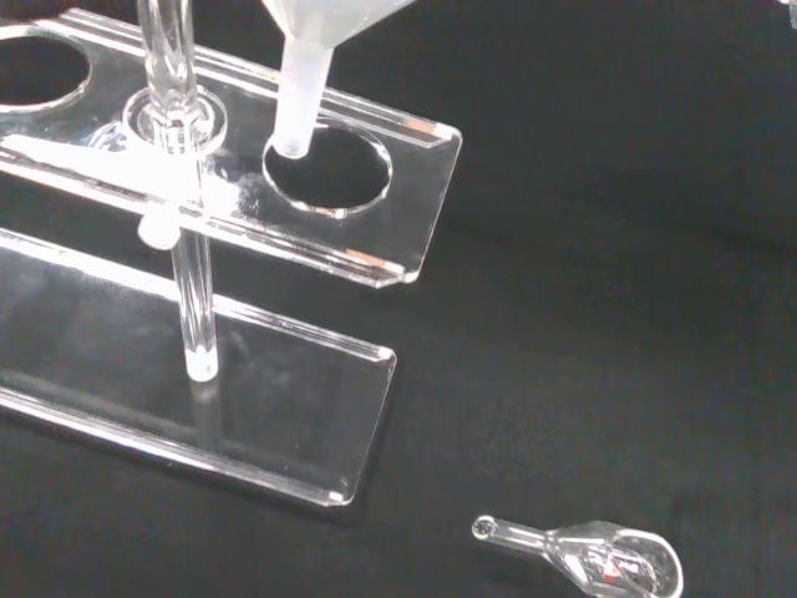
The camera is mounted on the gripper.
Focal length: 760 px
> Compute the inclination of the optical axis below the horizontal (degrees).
54
